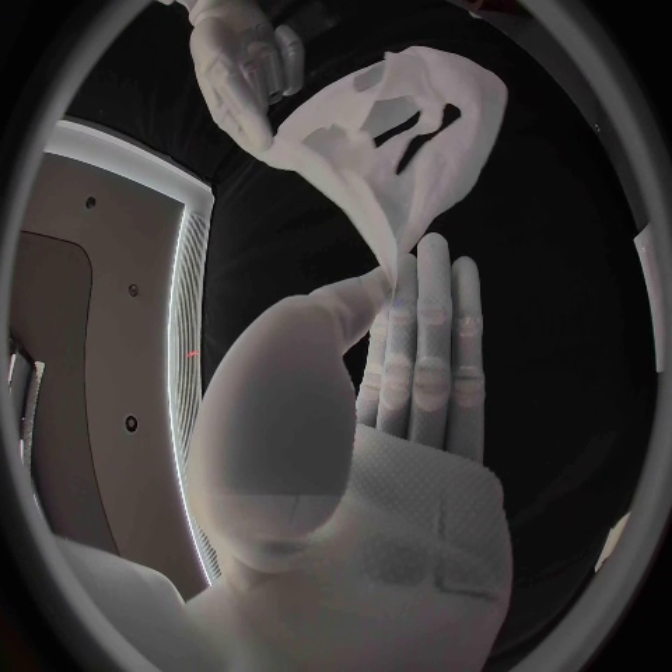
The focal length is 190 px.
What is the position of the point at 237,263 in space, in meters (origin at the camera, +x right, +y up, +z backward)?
(-0.544, 0.318, -0.925)

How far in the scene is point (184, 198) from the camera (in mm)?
971

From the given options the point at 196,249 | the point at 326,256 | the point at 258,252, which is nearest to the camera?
the point at 326,256

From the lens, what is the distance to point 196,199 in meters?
1.069

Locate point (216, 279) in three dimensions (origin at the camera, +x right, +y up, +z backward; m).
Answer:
(-0.784, 0.299, -1.069)

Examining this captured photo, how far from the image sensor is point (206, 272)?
117.4cm

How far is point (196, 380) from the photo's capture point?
1.103 m

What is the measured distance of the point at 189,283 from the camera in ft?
3.552

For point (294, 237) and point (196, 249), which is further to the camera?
point (196, 249)

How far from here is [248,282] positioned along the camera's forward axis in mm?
849

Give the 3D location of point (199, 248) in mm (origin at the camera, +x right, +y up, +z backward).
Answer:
(-1022, 526, -1139)

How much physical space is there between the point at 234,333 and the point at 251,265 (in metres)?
0.295

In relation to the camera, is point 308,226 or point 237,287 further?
point 237,287

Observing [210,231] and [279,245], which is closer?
[279,245]

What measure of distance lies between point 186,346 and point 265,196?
93.2 cm

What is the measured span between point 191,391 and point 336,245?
1224 mm

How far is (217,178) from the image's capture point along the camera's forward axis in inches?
44.20

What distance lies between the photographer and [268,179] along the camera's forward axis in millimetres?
822

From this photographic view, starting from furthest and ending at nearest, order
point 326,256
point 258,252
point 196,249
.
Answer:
point 196,249 → point 258,252 → point 326,256

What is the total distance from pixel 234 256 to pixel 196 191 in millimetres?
737

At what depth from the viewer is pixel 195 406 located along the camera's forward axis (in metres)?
1.069

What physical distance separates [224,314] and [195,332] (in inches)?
15.38

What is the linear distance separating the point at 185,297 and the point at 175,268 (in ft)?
0.584
